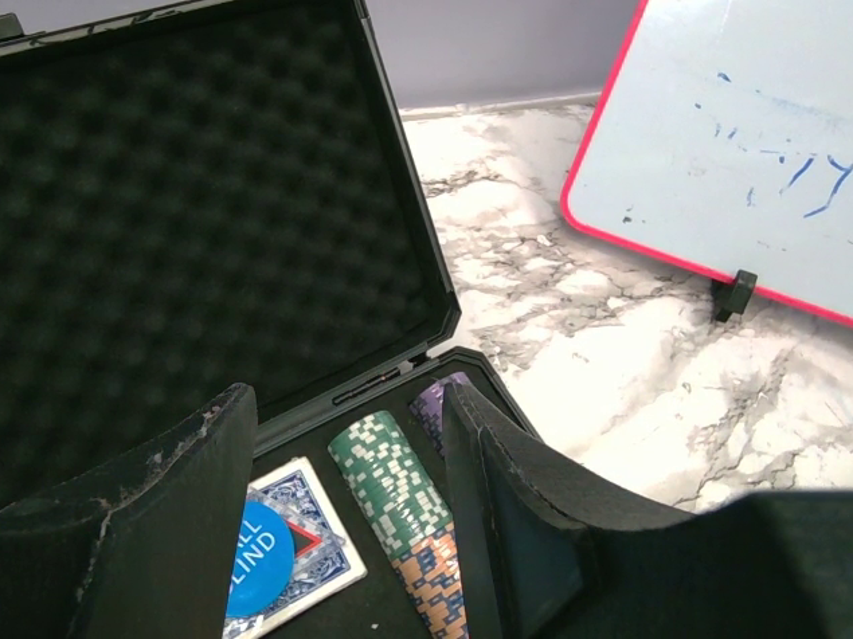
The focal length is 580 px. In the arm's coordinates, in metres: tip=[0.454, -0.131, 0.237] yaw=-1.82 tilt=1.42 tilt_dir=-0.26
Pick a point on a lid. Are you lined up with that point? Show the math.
Lid: at (120, 230)
Spot straight below the gripper: (327, 530)
Offset right in the picture ~ -0.110 m
Offset up in the picture ~ 0.129 m
Picture right, in the arm's axes = (cos(yaw), sin(yaw)) = (cos(-1.82), sin(-1.82)) = (-0.247, -0.969)
Picture up, in the arm's axes = (-sin(yaw), cos(yaw)) = (0.969, -0.247)
Move = offset right * picture right + offset up * picture up = -0.110 * (-0.247, -0.969) + 0.129 * (0.969, -0.247) = (0.152, 0.075) m
New position = tip + move = (0.454, -0.131) + (0.152, 0.075) = (0.606, -0.056) m
Distance to move = sqrt(0.152**2 + 0.075**2) = 0.169 m
Lined up (within 0.02 m)? 0.169 >= 0.02, so no
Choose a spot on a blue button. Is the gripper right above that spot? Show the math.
Blue button: at (266, 545)
Spot straight below the gripper: (327, 530)
Offset right in the picture ~ -0.027 m
Offset up in the picture ~ -0.010 m
Picture right, in the arm's axes = (cos(yaw), sin(yaw)) = (cos(-1.82), sin(-1.82)) = (-0.247, -0.969)
Picture up, in the arm's axes = (-sin(yaw), cos(yaw)) = (0.969, -0.247)
Move = offset right * picture right + offset up * picture up = -0.027 * (-0.247, -0.969) + (-0.010) * (0.969, -0.247) = (-0.003, 0.029) m
New position = tip + move = (0.454, -0.131) + (-0.003, 0.029) = (0.451, -0.102) m
Distance to move = sqrt((-0.003)**2 + 0.029**2) = 0.029 m
Lined up (within 0.02 m)? 0.029 >= 0.02, so no
